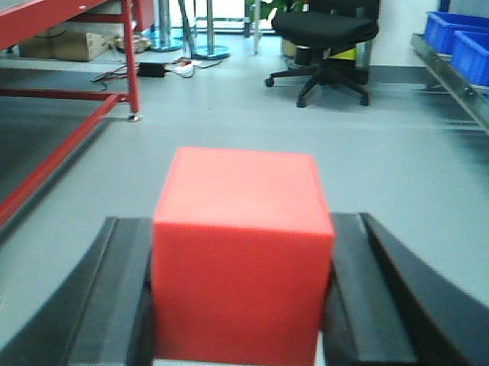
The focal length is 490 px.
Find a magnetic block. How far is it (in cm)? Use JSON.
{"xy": [244, 234], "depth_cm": 9.7}
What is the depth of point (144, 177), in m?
2.071
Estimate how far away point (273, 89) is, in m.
3.089
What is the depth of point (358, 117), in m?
2.652
